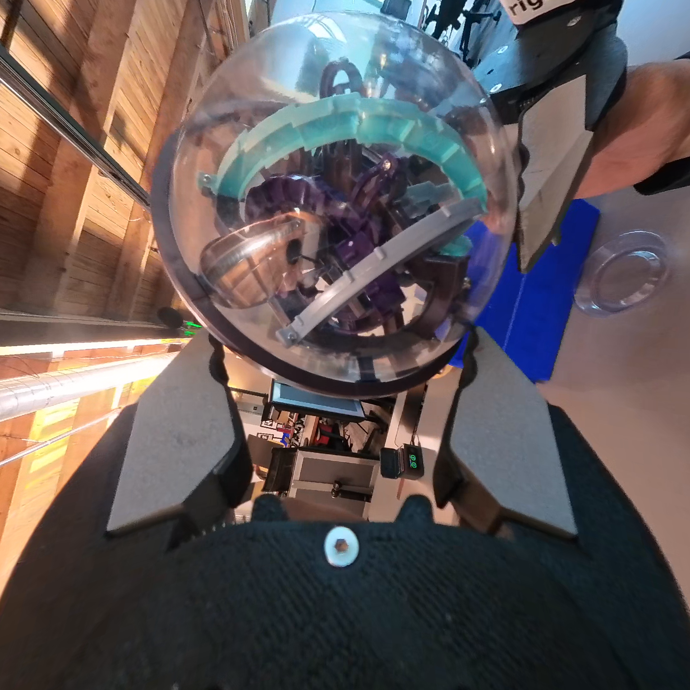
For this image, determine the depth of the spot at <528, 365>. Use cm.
42.6
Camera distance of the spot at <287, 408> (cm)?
88.3
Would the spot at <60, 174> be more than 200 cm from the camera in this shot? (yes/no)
Yes
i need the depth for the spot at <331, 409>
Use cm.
93.1
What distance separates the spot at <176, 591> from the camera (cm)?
4.5
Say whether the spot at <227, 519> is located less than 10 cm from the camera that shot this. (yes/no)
Yes
